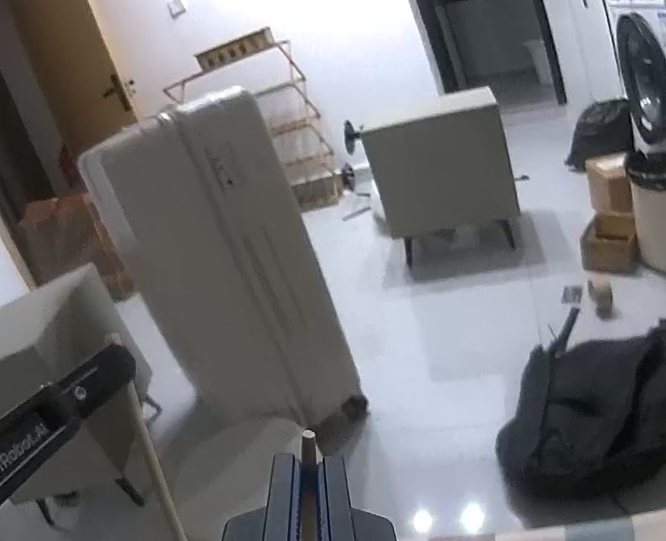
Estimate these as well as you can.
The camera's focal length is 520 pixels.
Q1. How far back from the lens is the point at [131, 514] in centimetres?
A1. 102 cm

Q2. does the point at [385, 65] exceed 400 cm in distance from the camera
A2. Nope

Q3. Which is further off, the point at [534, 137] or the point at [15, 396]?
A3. The point at [534, 137]

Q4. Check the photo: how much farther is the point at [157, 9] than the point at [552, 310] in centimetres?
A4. 125 cm

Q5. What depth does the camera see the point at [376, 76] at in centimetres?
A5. 252 cm

